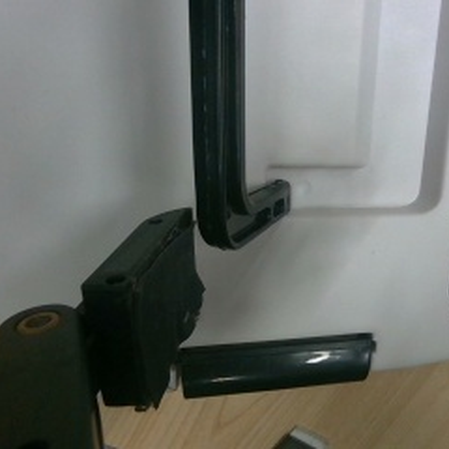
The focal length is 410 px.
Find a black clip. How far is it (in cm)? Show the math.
Position in the image: (274, 365)
Opposite edges: (179, 373), (371, 357)
Size in the image = sqrt((371 - 179)^2 + (373 - 357)^2) = 193 px
Real size ≈ 7.0 cm
Depth = focal length * real size / size in the image = 410 * 7.0 / 193 = 14.9 cm
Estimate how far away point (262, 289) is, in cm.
14.3
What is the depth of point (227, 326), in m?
0.14
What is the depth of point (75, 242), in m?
0.13
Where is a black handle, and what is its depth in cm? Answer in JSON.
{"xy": [223, 131], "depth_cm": 8.3}
